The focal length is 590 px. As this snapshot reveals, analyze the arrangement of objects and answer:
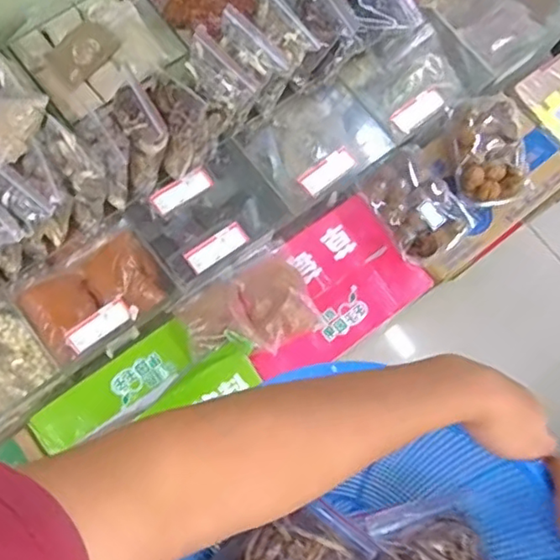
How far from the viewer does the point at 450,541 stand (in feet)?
1.589

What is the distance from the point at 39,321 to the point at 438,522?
23.56 inches

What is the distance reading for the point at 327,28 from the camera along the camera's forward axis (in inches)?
34.74

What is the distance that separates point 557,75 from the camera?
1100 millimetres

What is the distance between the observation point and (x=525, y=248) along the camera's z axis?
214.7 centimetres

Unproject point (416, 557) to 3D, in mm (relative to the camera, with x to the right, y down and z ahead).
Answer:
(108, 220, 464)

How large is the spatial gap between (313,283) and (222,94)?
1.012ft

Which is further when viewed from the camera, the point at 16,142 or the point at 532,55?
the point at 532,55

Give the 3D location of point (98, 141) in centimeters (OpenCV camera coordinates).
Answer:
(-24.2, -18.3, 79.1)

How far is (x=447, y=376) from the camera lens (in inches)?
16.61

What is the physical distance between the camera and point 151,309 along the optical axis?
2.769 ft

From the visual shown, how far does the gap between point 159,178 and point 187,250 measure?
117 mm

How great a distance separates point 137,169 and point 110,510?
64.6cm

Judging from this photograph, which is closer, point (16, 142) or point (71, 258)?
point (16, 142)

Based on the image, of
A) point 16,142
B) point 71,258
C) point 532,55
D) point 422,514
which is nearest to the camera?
point 422,514

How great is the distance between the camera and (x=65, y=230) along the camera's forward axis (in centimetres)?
84.6

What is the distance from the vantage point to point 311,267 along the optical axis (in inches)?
37.33

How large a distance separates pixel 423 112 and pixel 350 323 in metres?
0.352

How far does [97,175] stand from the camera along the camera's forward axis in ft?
2.518

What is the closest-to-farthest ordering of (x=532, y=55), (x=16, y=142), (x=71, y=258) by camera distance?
(x=16, y=142), (x=71, y=258), (x=532, y=55)

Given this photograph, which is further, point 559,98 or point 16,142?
point 559,98

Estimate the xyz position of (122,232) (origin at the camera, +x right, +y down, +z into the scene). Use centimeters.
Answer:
(-23.8, -7.1, 88.5)

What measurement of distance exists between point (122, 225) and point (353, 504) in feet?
1.804
